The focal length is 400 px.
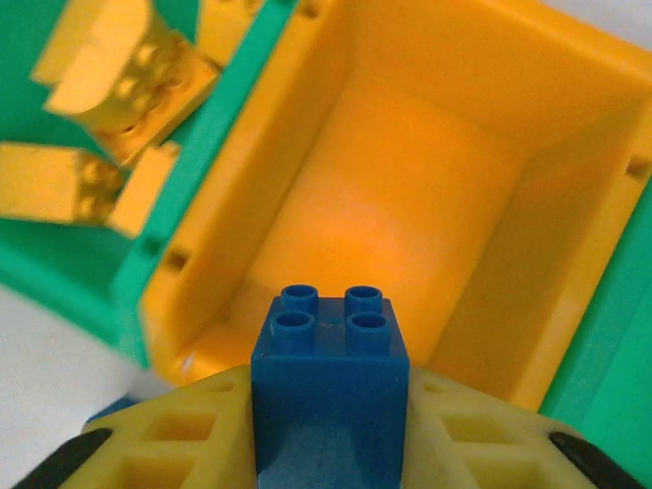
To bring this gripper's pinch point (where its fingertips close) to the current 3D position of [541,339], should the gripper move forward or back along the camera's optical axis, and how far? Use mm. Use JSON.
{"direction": "forward", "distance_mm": 24}

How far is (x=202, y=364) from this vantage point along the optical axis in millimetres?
153

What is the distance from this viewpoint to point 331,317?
0.095 metres

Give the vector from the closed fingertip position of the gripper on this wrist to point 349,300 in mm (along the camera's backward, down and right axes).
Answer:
(-4, -20, 5)

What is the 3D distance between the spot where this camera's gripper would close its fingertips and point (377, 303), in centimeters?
2.3

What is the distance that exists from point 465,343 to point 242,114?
123 mm

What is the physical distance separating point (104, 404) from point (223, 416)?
17.0cm

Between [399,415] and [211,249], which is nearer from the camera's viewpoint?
[399,415]

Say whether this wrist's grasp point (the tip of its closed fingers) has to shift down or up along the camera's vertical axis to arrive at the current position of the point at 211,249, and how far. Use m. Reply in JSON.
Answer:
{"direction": "up", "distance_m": 0.032}

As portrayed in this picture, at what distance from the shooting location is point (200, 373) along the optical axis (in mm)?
153

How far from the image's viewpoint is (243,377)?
0.084m

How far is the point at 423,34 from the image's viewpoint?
5.87 inches

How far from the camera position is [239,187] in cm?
12.7

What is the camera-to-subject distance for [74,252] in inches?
7.35

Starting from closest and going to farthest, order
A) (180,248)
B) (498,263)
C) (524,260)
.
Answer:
1. (180,248)
2. (524,260)
3. (498,263)

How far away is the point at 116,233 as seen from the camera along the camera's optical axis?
0.200 metres

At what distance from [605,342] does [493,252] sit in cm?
7.2

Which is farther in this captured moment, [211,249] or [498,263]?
[498,263]

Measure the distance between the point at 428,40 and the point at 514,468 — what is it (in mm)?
145

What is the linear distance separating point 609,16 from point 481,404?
0.224 meters

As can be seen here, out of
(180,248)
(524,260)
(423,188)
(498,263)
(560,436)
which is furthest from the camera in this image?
(423,188)

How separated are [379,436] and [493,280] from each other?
0.111m

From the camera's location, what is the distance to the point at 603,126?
139 mm

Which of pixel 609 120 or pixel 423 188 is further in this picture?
pixel 423 188

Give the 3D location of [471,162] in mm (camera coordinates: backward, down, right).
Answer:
(-196, -40, 72)

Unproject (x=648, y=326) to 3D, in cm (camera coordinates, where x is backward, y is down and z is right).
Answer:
(-19.1, 4.0, 15.6)

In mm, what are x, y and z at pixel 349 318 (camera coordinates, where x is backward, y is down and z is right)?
(-83, 15, 5)
